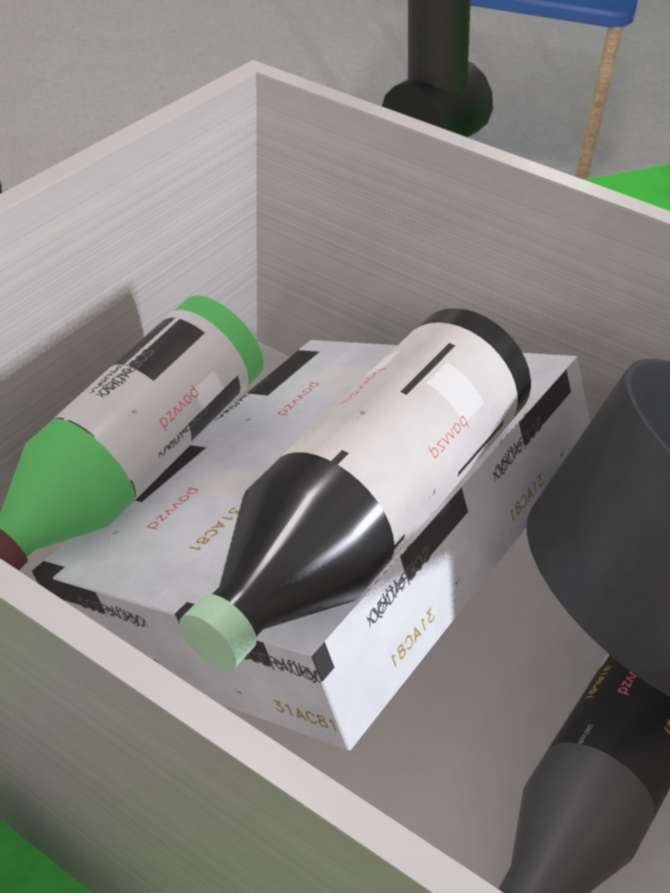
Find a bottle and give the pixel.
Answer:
(362,481)

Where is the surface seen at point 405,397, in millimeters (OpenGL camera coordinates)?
(32, 23, -503)

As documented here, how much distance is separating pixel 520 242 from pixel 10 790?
16.12 inches

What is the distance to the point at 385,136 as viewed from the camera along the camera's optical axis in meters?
0.664

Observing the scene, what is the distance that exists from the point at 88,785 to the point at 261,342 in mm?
457

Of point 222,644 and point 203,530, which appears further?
point 203,530

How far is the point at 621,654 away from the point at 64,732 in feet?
0.838

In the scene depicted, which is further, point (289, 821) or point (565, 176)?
point (565, 176)

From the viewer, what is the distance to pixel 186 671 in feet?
1.821

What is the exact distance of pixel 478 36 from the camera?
3054mm

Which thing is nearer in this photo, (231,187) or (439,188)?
(439,188)

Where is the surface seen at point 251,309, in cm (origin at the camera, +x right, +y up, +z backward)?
(-6.2, 10.3, -81.7)

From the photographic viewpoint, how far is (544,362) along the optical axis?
63.7cm

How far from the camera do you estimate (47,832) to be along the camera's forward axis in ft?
1.698

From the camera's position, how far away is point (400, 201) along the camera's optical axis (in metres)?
0.685

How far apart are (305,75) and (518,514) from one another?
2445mm

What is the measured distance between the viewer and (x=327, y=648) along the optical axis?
480 millimetres

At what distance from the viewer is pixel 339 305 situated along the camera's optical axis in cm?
76.9
